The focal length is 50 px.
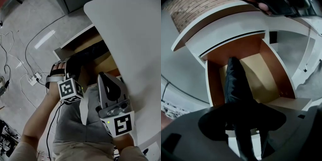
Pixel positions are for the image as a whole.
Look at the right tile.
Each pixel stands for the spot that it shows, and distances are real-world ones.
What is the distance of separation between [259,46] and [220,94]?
30.0 centimetres

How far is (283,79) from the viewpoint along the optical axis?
0.496 feet

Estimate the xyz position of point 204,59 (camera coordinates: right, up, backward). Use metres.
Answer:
(-0.165, 0.091, -0.175)

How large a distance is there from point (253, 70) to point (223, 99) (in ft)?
0.655

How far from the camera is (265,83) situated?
0.221 meters

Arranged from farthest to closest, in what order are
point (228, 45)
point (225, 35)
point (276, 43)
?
point (276, 43), point (228, 45), point (225, 35)

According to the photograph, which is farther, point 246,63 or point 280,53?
point 280,53

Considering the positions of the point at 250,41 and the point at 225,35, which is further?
the point at 250,41

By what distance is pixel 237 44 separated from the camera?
17.0 cm

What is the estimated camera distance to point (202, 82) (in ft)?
1.617

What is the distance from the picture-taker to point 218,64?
9.47 inches

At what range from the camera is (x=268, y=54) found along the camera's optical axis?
0.186 meters

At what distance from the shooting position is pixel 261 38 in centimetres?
16.5

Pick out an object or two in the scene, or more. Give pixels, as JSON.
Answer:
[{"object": "black umbrella", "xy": [235, 82]}]

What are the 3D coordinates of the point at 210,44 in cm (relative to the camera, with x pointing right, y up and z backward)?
(-10.8, 12.6, -13.1)

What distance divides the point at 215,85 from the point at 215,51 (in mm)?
140

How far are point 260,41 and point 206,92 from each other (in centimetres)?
67.0

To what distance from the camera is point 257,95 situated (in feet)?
0.708
